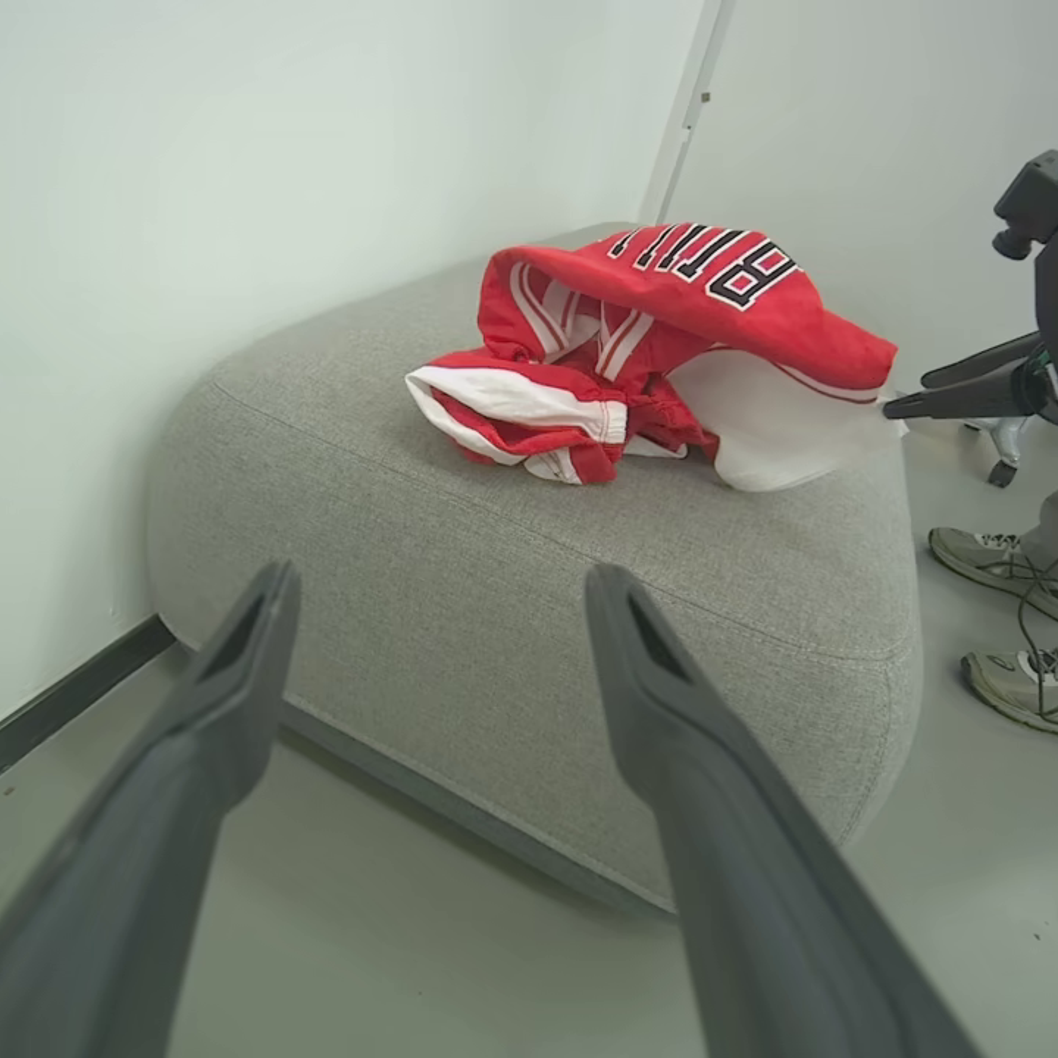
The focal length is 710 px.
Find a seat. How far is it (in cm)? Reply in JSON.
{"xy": [528, 631], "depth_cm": 45.1}
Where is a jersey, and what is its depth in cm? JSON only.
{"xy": [722, 296], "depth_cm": 39.4}
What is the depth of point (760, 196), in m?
1.73
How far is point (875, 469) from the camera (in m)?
0.58
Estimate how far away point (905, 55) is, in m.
1.48
